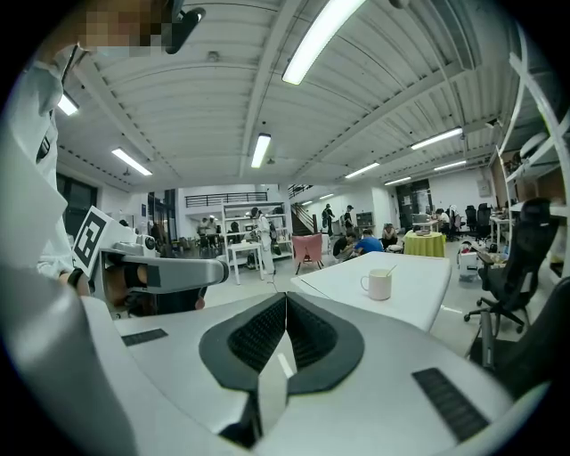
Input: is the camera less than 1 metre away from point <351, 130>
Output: no
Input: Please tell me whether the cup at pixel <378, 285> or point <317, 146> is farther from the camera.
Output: Point <317, 146> is more distant.
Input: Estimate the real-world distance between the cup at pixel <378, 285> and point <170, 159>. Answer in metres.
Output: Just about 4.18 metres.
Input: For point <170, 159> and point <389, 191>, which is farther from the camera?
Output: Point <389, 191>, I'd say.
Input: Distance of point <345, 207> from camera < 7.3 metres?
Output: yes
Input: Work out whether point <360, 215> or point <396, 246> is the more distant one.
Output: It would be point <360, 215>.
